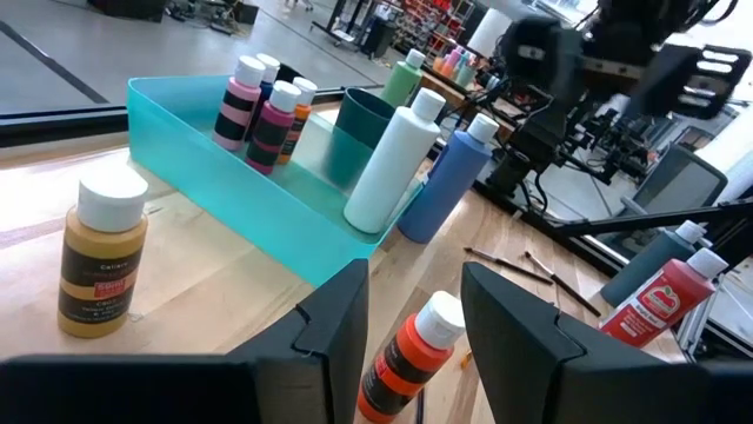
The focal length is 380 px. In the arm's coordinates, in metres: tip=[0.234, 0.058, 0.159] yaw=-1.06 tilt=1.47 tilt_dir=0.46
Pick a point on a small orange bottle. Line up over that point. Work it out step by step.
Small orange bottle: at (411, 355)
Going straight down, the gripper lands: below the picture
Offset right in the picture ≈ 0.060 m
Offset up in the picture ≈ 0.079 m
Picture right, in the arm's axes = (cos(yaw), sin(yaw)) = (cos(-1.06), sin(-1.06)) = (0.489, -0.872)
Picture up, in the arm's axes = (-sin(yaw), cos(yaw)) = (0.872, 0.489)
Move = offset right × picture right + offset up × picture up = 0.060 × (0.489, -0.872) + 0.079 × (0.872, 0.489) = (0.098, -0.014) m
Target = tip + move = (0.234, 0.058) + (0.098, -0.014) = (0.332, 0.044) m
Length of the move = √(0.098² + (-0.014)²) = 0.099 m
Lined up to begin with (within 0.02 m)? 0.099 ≥ 0.02, so no
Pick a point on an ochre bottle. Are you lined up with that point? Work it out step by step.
Ochre bottle: at (104, 252)
Going straight down, the gripper lands: below the picture
Offset right in the picture ≈ -0.114 m
Offset up in the picture ≈ 0.071 m
Picture right, in the arm's axes = (cos(yaw), sin(yaw)) = (cos(-1.06), sin(-1.06)) = (0.489, -0.872)
Picture up, in the arm's axes = (-sin(yaw), cos(yaw)) = (0.872, 0.489)
Move = offset right × picture right + offset up × picture up = -0.114 × (0.489, -0.872) + 0.071 × (0.872, 0.489) = (0.006, 0.134) m
Target = tip + move = (0.234, 0.058) + (0.006, 0.134) = (0.240, 0.192) m
Length of the move = √(0.006² + 0.134²) = 0.134 m
Lined up (within 0.02 m)? 0.134 ≥ 0.02, so no
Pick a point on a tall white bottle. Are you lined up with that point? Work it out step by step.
Tall white bottle: at (388, 166)
Going straight down, the gripper lands: below the picture
Offset right in the picture ≈ 0.030 m
Offset up in the picture ≈ 0.284 m
Picture right, in the arm's axes = (cos(yaw), sin(yaw)) = (cos(-1.06), sin(-1.06)) = (0.489, -0.872)
Picture up, in the arm's axes = (-sin(yaw), cos(yaw)) = (0.872, 0.489)
Move = offset right × picture right + offset up × picture up = 0.030 × (0.489, -0.872) + 0.284 × (0.872, 0.489) = (0.262, 0.113) m
Target = tip + move = (0.234, 0.058) + (0.262, 0.113) = (0.496, 0.171) m
Length of the move = √(0.262² + 0.113²) = 0.285 m
Lined up (within 0.02 m)? 0.285 ≥ 0.02, so no
